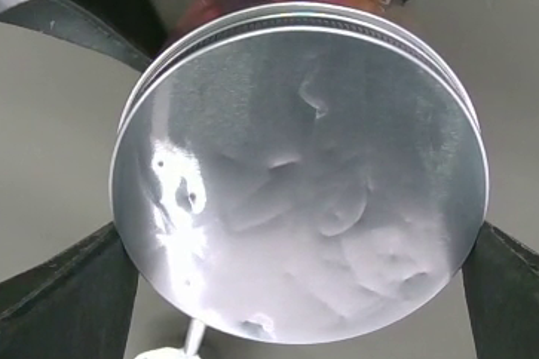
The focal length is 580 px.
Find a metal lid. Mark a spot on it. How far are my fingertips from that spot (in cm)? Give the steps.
Where the fingertips would meet: pixel (301, 238), depth: about 14.9 cm
Metal lid: pixel (302, 169), depth: about 11.9 cm
Forward = object depth - fingertip depth = 11.9 - 14.9 = -3.0 cm
Right of the fingertips: about 0.1 cm
Down from the fingertips: about -1.8 cm
Total distance = sqrt(forward^2 + right^2 + down^2) = sqrt((-3.0)^2 + 0.1^2 + (-1.8)^2) = 3.5 cm
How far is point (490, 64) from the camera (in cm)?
21.8
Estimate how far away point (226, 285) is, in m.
0.13
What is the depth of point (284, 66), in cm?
10.9
